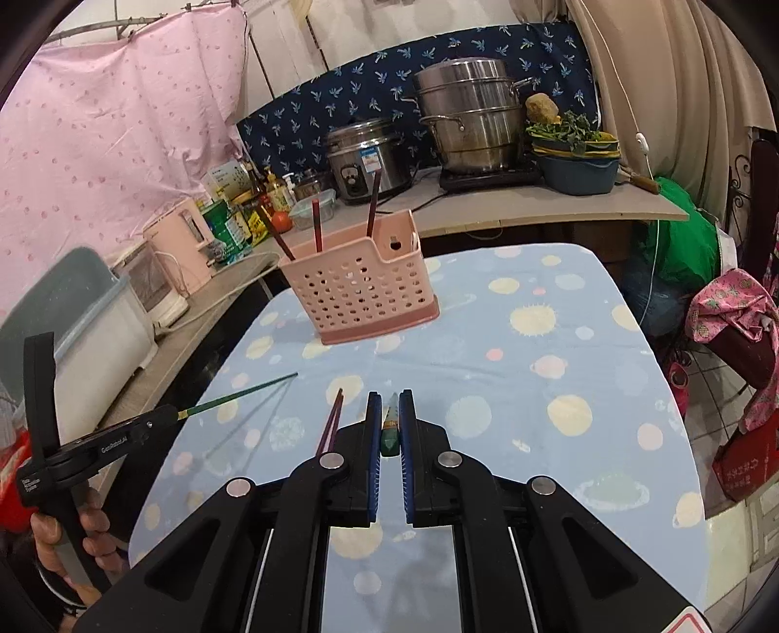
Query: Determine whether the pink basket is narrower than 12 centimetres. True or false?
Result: False
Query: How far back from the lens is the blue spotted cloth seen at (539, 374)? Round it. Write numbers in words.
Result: Twenty-nine centimetres
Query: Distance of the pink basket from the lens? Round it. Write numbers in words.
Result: Thirty-nine centimetres
